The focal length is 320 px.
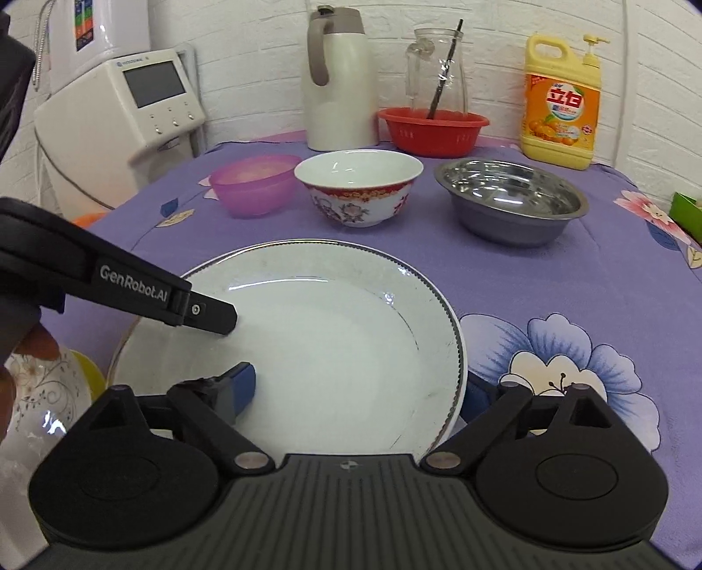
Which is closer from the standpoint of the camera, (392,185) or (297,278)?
(297,278)

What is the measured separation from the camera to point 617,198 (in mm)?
356

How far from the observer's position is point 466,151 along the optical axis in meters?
0.474

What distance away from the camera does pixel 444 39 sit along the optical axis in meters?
0.367

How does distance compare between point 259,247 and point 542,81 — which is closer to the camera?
point 259,247

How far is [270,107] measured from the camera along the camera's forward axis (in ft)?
2.087

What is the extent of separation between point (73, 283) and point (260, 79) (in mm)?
704

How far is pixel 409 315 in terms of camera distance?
15.2 cm

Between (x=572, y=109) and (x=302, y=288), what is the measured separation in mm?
548

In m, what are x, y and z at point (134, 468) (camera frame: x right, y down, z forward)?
(-0.042, 0.036, 0.046)

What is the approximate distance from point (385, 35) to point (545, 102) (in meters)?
0.326

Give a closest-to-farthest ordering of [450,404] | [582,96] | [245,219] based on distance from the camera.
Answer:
[450,404] < [245,219] < [582,96]

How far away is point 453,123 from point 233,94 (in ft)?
1.687

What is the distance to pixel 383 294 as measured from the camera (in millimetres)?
166

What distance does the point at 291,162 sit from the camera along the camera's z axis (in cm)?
34.8

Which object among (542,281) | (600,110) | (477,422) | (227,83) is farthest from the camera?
(227,83)

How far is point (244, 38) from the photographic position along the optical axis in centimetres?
54.0

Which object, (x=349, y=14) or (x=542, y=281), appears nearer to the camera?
(x=542, y=281)

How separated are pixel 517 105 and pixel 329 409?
66.1 cm

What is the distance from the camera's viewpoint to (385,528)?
1.57 inches

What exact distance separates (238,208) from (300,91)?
1.458 feet

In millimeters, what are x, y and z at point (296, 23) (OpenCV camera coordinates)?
(-110, -539, 508)

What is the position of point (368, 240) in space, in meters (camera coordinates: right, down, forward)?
(0.015, -0.038, 0.271)
